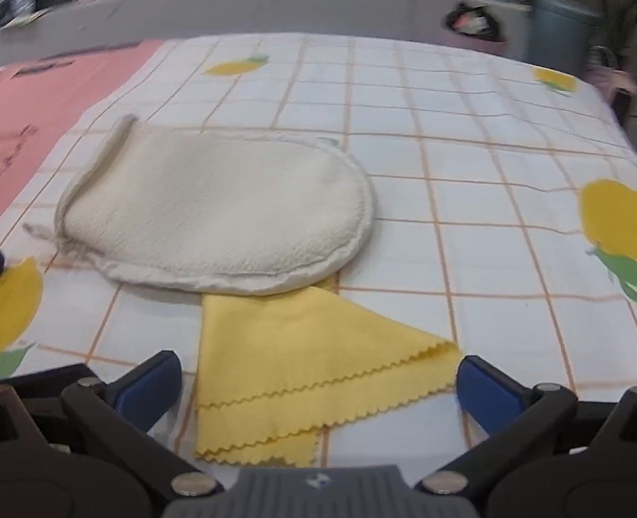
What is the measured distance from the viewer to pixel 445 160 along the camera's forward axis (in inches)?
9.77

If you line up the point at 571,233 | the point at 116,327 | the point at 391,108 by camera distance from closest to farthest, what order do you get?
the point at 116,327 → the point at 571,233 → the point at 391,108

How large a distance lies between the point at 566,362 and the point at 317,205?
133 millimetres

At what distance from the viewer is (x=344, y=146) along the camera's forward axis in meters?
0.25

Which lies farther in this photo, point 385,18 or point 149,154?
point 385,18

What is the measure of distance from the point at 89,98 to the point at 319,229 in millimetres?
273

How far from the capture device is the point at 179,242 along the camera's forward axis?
0.18 m

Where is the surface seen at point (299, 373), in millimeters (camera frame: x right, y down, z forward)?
(-7, 40, 146)

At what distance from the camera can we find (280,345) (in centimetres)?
15.4

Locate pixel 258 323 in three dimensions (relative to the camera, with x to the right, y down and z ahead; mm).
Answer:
(-23, 24, 161)

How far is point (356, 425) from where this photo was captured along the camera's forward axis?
0.13 m

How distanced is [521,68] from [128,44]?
438mm

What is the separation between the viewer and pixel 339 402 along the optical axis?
0.14 m

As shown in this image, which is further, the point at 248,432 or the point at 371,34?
the point at 371,34

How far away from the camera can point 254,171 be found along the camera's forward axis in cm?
22.2

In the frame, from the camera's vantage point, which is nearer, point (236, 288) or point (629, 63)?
point (236, 288)

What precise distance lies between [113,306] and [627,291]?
244 mm

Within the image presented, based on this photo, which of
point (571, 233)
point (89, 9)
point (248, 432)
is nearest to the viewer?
point (248, 432)

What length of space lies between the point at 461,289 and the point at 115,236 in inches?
6.19

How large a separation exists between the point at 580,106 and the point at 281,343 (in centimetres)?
35.6

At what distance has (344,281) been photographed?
0.587ft

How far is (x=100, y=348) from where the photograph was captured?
15.2cm

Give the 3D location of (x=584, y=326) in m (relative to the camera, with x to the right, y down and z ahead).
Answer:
(0.119, 0.030, 0.163)
